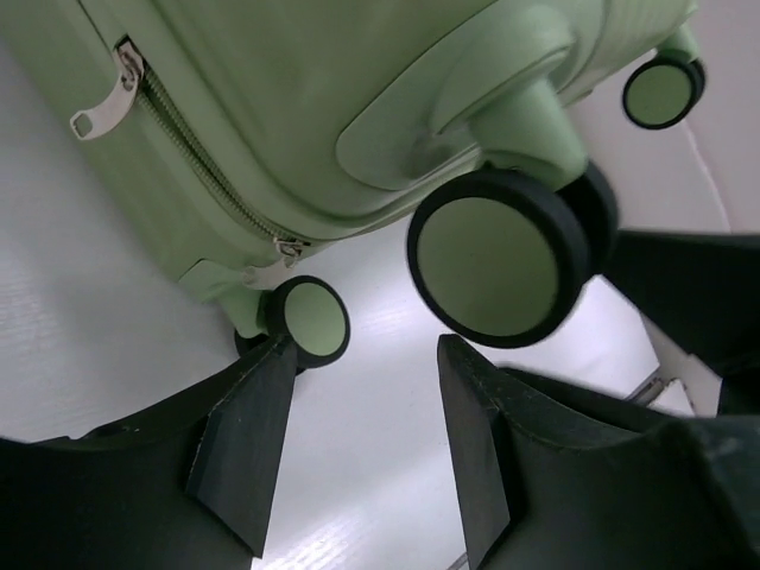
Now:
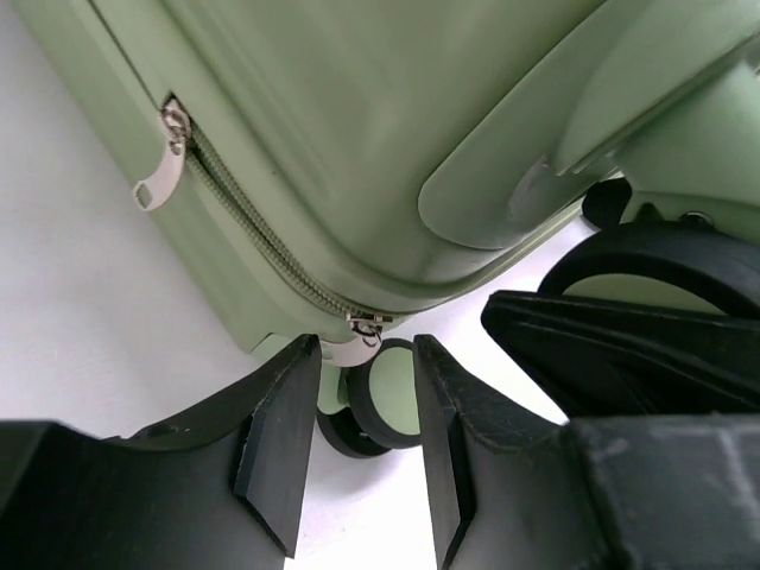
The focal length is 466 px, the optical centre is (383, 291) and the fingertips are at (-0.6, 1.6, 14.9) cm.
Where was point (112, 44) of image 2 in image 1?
out of view
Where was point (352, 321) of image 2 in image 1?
[278, 243]
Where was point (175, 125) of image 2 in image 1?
[129, 64]
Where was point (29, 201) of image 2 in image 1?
out of view
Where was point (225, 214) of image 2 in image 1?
[171, 148]
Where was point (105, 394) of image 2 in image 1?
[32, 312]
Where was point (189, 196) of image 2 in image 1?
[131, 130]
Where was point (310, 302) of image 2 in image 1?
[243, 226]
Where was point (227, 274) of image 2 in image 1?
[161, 204]
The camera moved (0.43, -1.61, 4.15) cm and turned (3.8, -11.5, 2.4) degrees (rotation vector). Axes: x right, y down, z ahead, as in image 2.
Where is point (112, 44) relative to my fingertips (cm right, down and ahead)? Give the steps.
Match in image 1: out of view, so can't triangulate
Depth ≈ 15.2 cm
Right of the camera ≈ -9.0 cm
Down from the camera ≈ -8.2 cm
From the fingertips = (right, down, depth) - fingertips = (-9.0, -8.2, 15.2) - (-0.6, 1.6, 14.9) = (-8.4, -9.8, 0.3) cm
Would closing now pinch that exact spot? no
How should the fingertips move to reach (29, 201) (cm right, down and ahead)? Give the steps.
Match in image 1: out of view, so can't triangulate
Depth ≈ 22.8 cm
Right of the camera ≈ -17.6 cm
Down from the camera ≈ -4.5 cm
From the fingertips = (right, down, depth) - fingertips = (-17.6, -4.5, 22.8) - (-0.6, 1.6, 14.9) = (-17.0, -6.1, 7.9) cm
Would closing now pinch that exact spot? no
